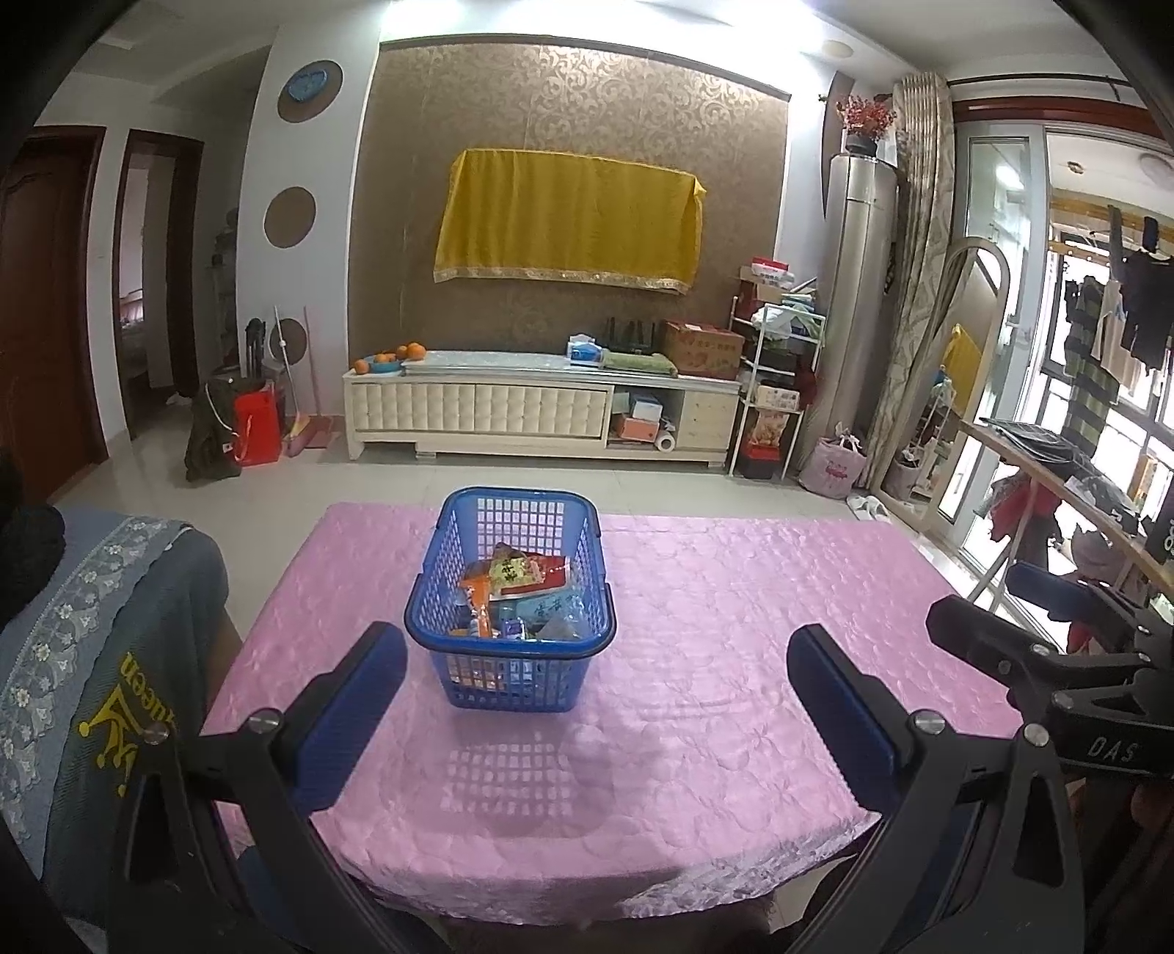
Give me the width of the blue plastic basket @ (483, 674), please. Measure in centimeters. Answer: around 18.2cm
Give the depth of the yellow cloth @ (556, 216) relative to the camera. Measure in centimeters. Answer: around 169.1cm
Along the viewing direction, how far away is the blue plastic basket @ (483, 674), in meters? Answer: around 0.364m
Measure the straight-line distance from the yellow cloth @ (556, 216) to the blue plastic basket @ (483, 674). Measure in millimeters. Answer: around 1898mm
